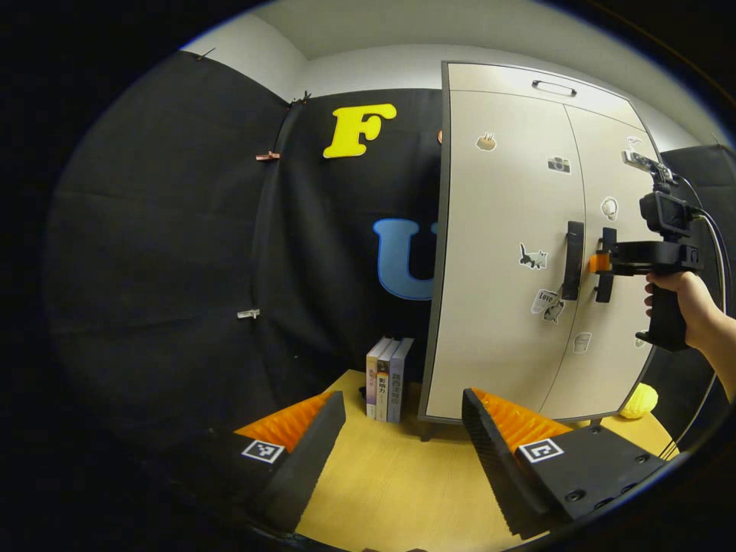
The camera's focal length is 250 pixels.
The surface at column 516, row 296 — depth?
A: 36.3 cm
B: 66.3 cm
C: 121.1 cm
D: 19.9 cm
A
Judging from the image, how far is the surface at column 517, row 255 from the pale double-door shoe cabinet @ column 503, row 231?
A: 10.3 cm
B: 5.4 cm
B
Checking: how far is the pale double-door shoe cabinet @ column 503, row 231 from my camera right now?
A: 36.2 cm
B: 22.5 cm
A
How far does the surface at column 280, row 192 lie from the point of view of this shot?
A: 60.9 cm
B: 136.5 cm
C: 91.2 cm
C
